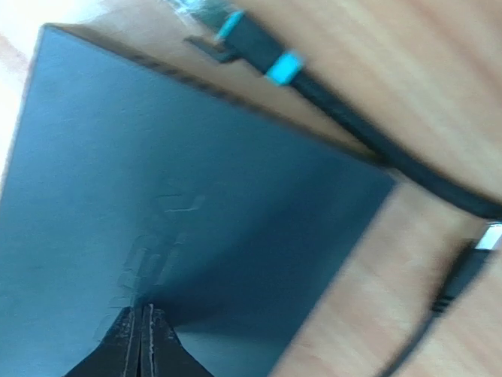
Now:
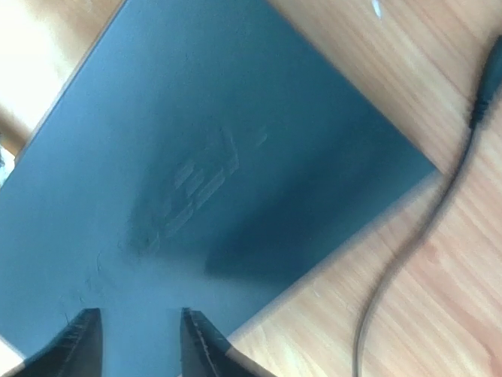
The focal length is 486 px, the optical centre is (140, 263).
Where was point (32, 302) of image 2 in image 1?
out of view
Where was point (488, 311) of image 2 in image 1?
out of view
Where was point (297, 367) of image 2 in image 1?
out of view
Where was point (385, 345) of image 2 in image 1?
out of view
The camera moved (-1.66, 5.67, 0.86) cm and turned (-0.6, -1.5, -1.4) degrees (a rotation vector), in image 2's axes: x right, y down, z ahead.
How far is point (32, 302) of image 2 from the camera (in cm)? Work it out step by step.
In image 1: out of view, so can't triangulate
Depth ≈ 19.2 cm
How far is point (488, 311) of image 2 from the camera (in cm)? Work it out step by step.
In image 1: out of view, so can't triangulate
Depth ≈ 17.1 cm
